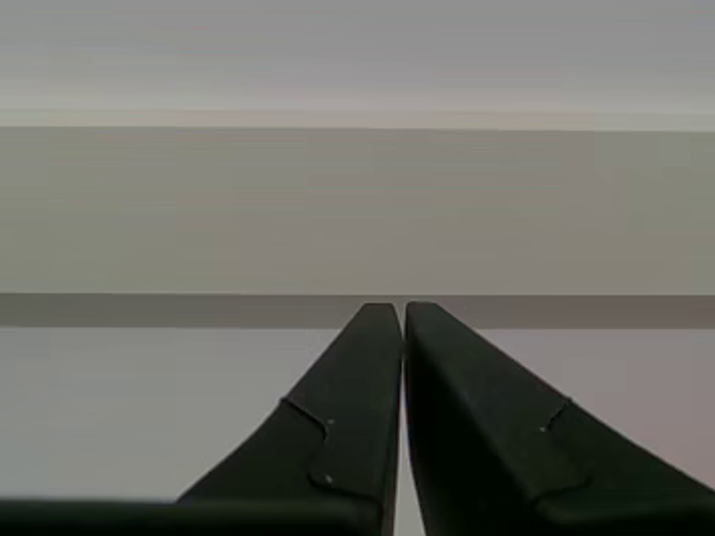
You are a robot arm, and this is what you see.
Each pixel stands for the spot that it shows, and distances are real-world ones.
the spot at (199, 119) → the spot at (296, 185) length ... 6.6 cm.
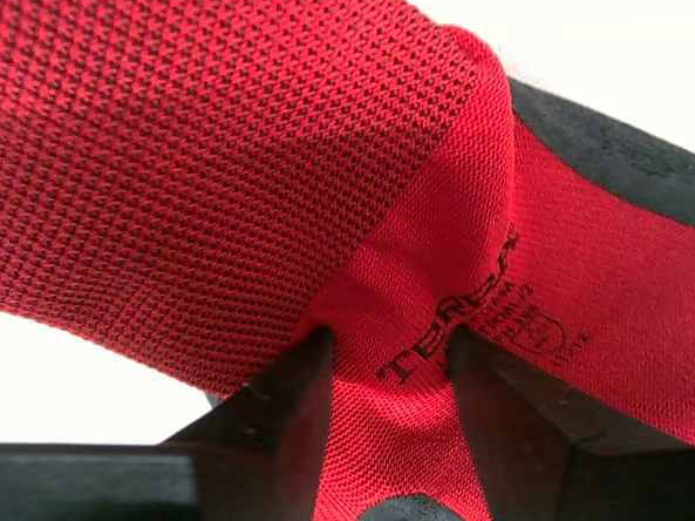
the spot at (518, 445) → the spot at (479, 346) length ... 2.4 cm.
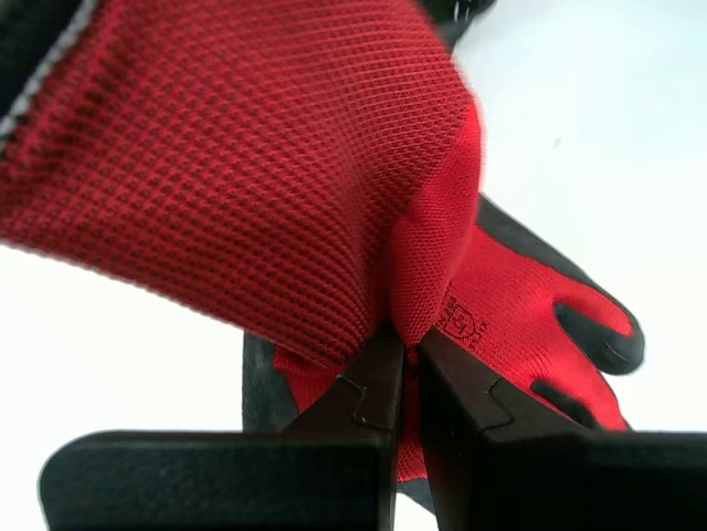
the spot at (25, 482) → the spot at (105, 388) length ... 6.7 cm.
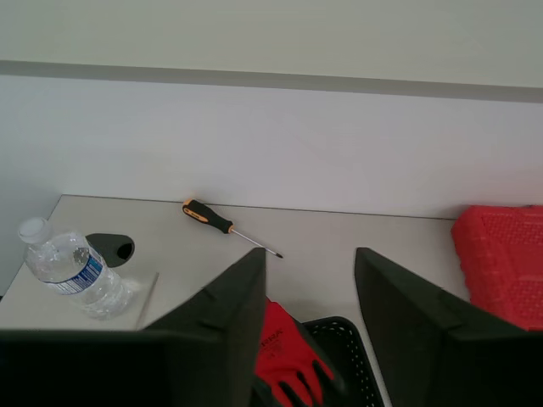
the spot at (311, 125) → the spot at (51, 119) length ... 37.3 cm.
